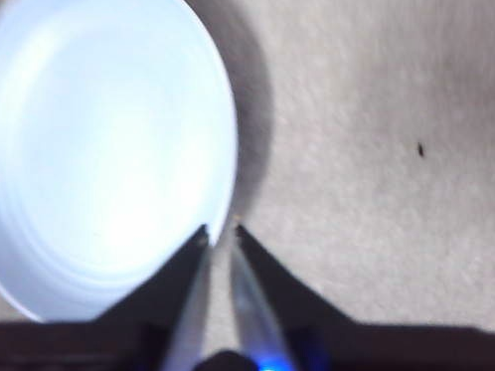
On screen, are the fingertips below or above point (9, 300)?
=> above
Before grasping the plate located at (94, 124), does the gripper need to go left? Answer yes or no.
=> yes
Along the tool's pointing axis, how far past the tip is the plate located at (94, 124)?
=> 14.8 centimetres
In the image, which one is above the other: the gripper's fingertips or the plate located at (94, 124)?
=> the plate located at (94, 124)
